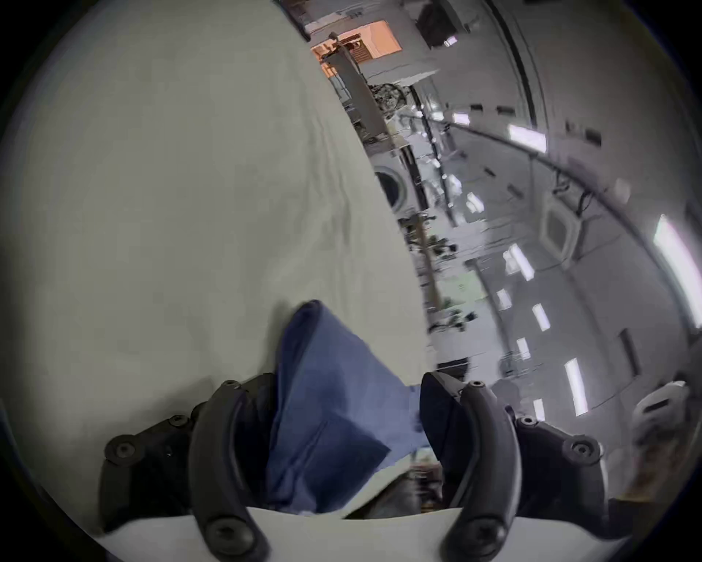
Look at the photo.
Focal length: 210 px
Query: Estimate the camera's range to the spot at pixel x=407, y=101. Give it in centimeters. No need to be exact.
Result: 120
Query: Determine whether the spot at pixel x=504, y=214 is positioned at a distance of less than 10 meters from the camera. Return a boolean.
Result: true
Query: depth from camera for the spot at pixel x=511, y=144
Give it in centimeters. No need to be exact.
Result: 315
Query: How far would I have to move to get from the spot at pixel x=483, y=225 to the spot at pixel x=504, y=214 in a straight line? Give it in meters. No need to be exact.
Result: 1.01
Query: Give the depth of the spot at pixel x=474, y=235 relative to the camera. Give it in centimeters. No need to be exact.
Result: 631
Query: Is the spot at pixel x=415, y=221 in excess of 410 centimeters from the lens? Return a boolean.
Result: false
